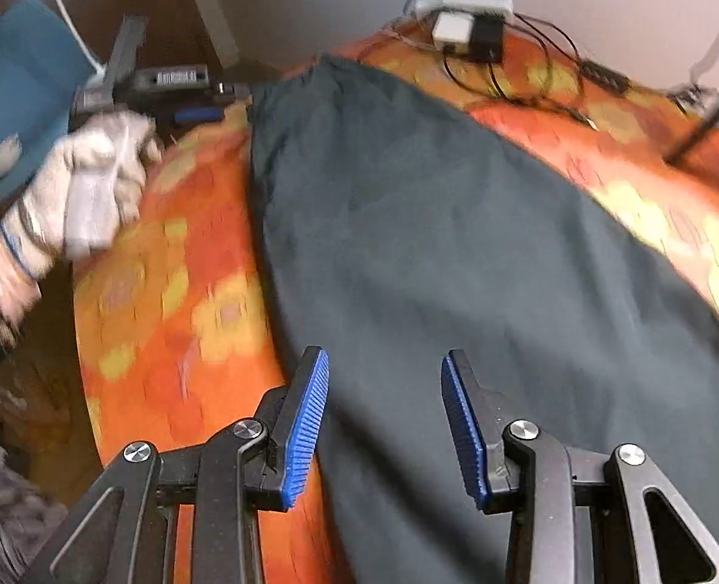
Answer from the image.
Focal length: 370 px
1. how far is it the power strip at pixel (464,7) to the orange flowered cover at pixel (179,270)
about 409 mm
2. how far is it the spot at pixel (251,316) to the spot at pixel (123,306)
about 133 mm
3. how far is it the spot at pixel (391,102) to the spot at pixel (658,446)
about 311 mm
4. how far is it the spot at pixel (345,408) to the spot at pixel (683,202)
about 282 mm
5. how far away is the orange flowered cover at pixel (179,270) from the camera in this shot
about 270 mm
6. Compute the depth of the power strip at pixel (464,7) in camera coordinates.
about 324 mm
7. Depth of the spot at pixel (123,306) from the viewer?
about 268 mm
8. How far into the scene is the spot at pixel (345,408), counting from the camera?
about 173 mm
